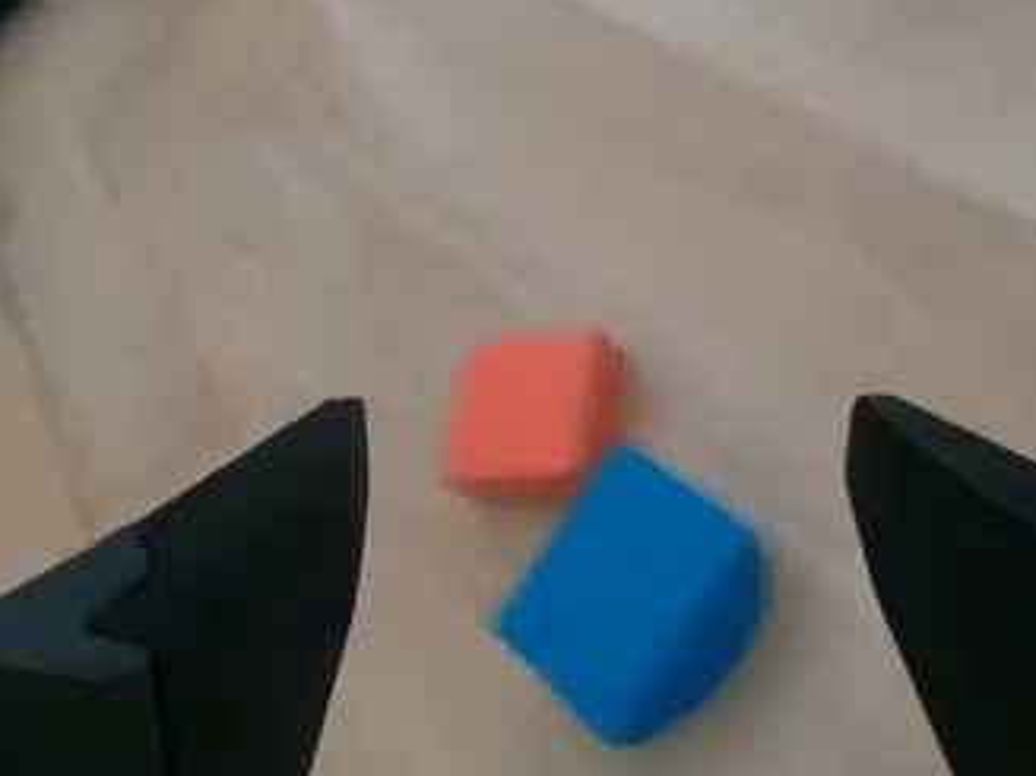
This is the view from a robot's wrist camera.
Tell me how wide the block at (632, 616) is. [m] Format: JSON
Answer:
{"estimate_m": 0.03}
